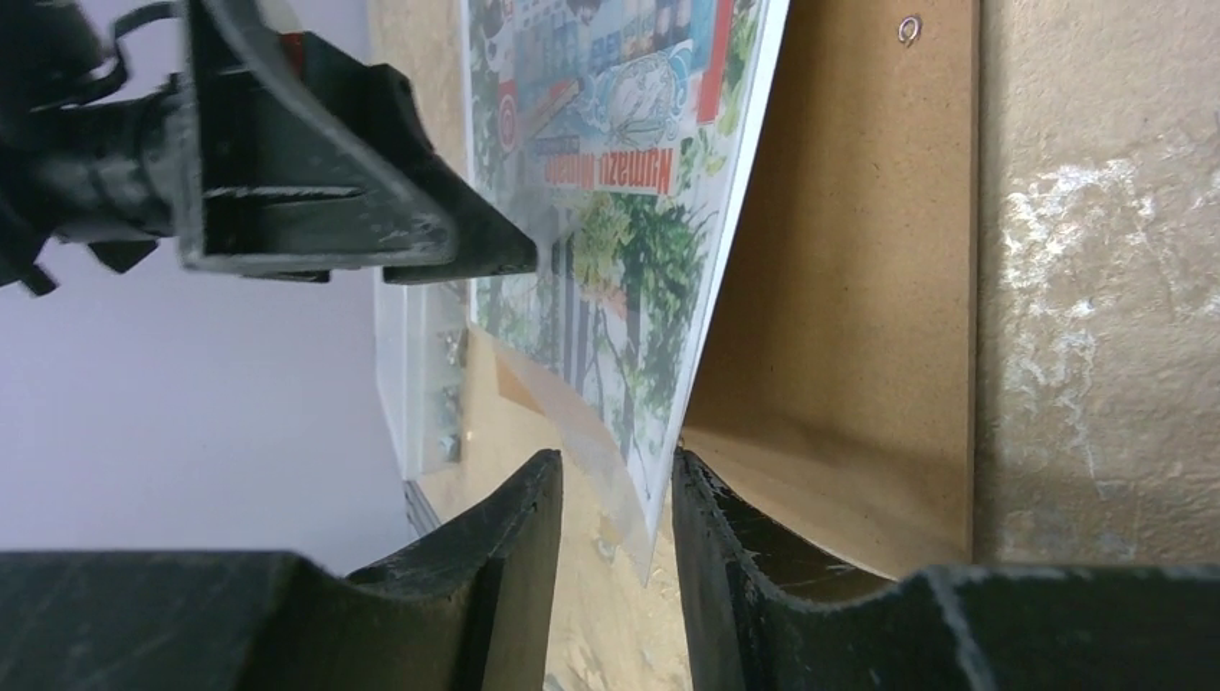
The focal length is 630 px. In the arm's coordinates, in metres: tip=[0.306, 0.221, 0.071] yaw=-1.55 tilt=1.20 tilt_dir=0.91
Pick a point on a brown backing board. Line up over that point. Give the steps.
Brown backing board: at (832, 402)
Where the gripper would land: (776, 435)
Offset right in the picture: about 0.019 m
Offset up in the picture: about 0.014 m
Picture right, in the arm's axes = (cos(yaw), sin(yaw)) = (cos(-1.55), sin(-1.55)) = (0.021, -1.000)
Picture up, in the arm's axes = (-sin(yaw), cos(yaw)) = (1.000, 0.021)
Move = offset right * picture right + offset up * picture up = 0.019 * (0.021, -1.000) + 0.014 * (1.000, 0.021) = (0.014, -0.019) m
New position = tip + move = (0.306, 0.221) + (0.014, -0.019) = (0.320, 0.202) m
Length of the move = sqrt(0.014^2 + (-0.019)^2) = 0.024 m
Lined up to begin with (within 0.02 m)? 0.024 >= 0.02, so no
